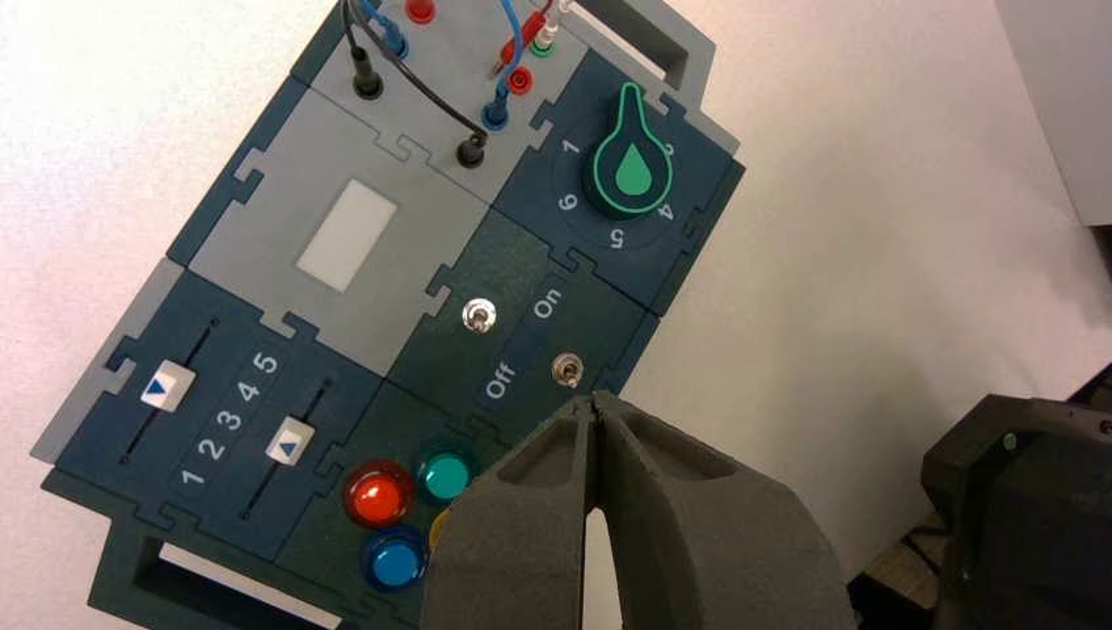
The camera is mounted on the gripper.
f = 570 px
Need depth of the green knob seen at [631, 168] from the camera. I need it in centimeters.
27.7 centimeters

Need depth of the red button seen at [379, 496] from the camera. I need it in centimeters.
26.2 centimeters

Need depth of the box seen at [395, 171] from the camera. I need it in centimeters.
27.0 centimeters

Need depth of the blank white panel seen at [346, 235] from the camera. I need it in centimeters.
26.5 centimeters

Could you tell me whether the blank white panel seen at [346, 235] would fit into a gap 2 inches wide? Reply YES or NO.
YES

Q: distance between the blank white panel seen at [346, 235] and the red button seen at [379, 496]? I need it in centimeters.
12.2 centimeters

